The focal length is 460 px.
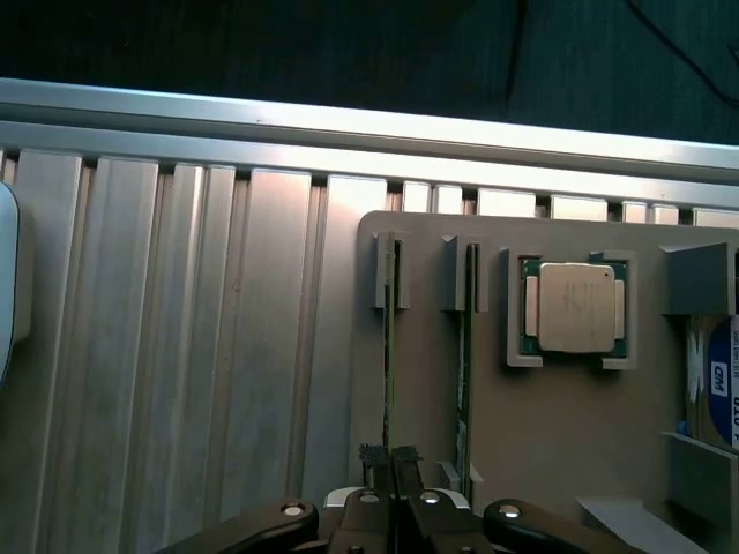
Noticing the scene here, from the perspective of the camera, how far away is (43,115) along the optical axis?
0.236 m

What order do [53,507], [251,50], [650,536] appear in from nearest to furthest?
[650,536], [53,507], [251,50]

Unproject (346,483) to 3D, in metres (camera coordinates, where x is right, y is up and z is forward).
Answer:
(-0.011, -0.100, 0.226)

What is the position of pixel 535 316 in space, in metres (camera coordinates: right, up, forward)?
(0.080, -0.016, 0.217)

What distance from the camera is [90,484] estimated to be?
0.223m

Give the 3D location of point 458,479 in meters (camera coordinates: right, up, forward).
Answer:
(0.041, -0.090, 0.206)

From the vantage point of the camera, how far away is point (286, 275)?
23.5 centimetres

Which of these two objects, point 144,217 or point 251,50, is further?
point 251,50

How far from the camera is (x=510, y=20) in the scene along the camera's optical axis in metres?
1.168

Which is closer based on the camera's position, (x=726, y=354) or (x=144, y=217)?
(x=726, y=354)

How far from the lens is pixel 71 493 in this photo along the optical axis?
0.223 m

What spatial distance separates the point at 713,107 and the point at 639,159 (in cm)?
127.0

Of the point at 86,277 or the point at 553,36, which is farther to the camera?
the point at 553,36

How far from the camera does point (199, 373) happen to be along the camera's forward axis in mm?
230

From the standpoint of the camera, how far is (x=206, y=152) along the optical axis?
0.238 meters

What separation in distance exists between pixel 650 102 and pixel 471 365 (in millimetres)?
1295

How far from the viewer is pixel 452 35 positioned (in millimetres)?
1153

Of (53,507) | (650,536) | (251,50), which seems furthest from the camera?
(251,50)

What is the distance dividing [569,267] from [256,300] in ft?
0.511

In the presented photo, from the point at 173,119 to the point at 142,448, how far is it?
170mm

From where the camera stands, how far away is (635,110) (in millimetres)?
1168

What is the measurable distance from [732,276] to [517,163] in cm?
11.2

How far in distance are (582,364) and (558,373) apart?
0.014 m
